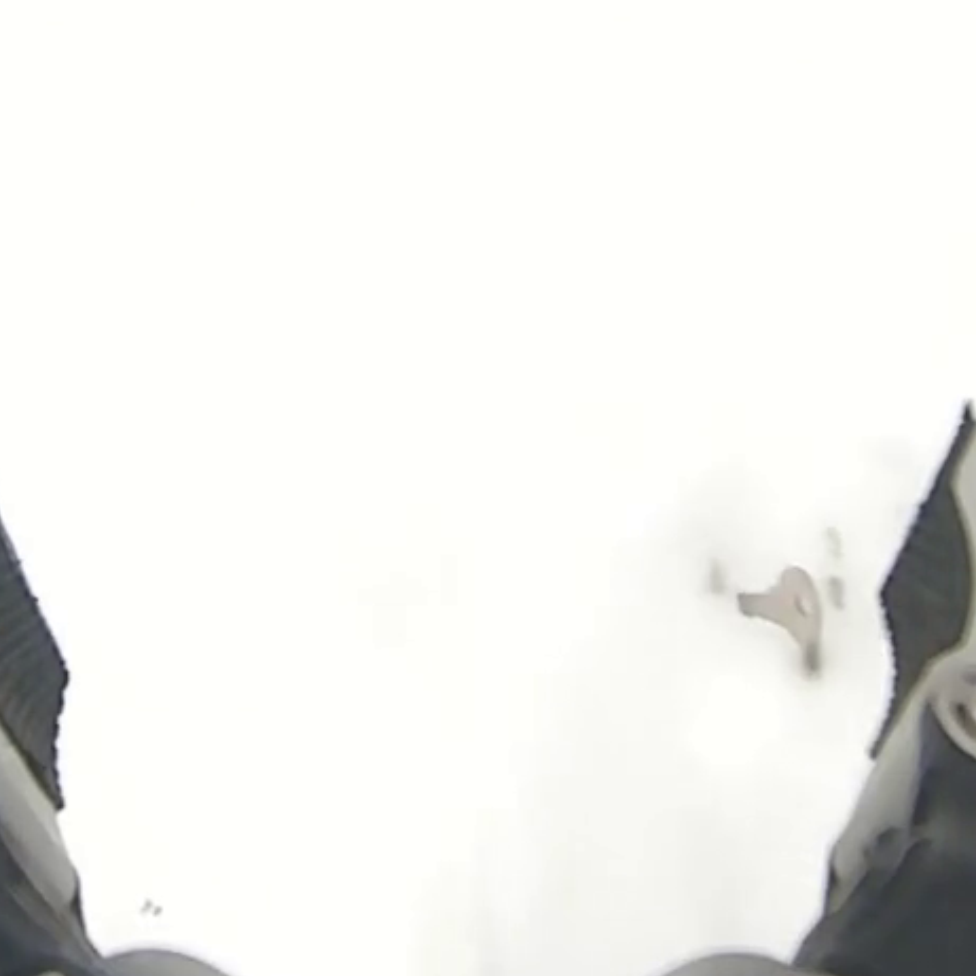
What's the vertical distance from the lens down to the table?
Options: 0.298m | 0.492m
0.298m
